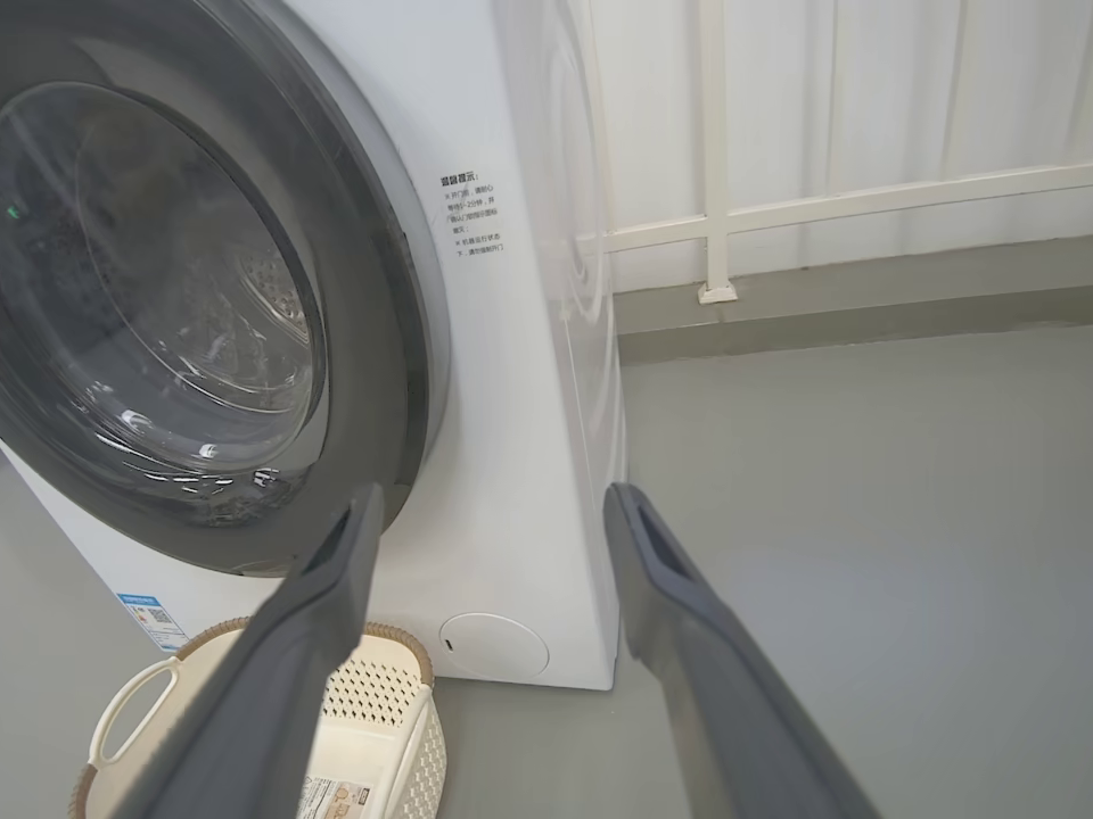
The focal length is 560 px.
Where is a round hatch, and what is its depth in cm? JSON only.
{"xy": [493, 644], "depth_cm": 50.3}
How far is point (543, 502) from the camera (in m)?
0.401
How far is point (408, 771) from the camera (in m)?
0.377
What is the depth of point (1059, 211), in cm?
90.2
